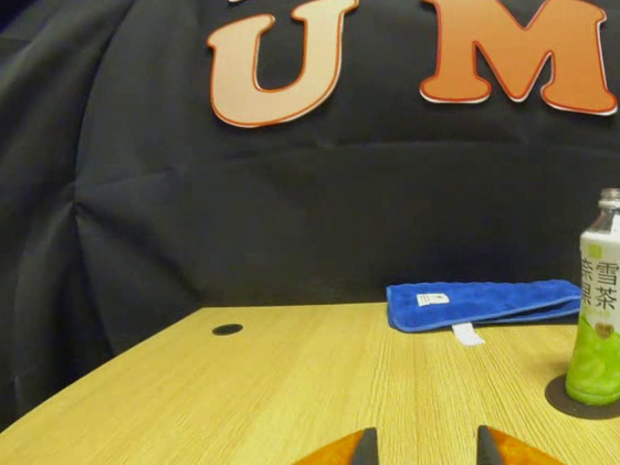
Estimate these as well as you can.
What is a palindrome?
A palindrome is a word or phrase that reads the same forwards and backwards, such as "level".
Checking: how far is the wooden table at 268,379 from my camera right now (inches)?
16 in
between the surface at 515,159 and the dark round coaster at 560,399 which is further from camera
the surface at 515,159
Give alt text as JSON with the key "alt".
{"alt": "Wooden table with a folded blue cloth and a green and white bottle, before a black backdrop with orange letters"}
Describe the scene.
A light wooden table stands in front of a black cloth backdrop with large orange letters on it. A folded blue cloth lies near the back of the table, and a green and white bottle stands at the right on a dark round spot. The orange and dark tips of a gripper show at the bottom edge.
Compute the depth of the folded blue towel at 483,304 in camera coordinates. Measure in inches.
20 in
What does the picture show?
It shows a wooden tabletop with a blue cloth and a green bottle, in front of a black backdrop with orange letters.
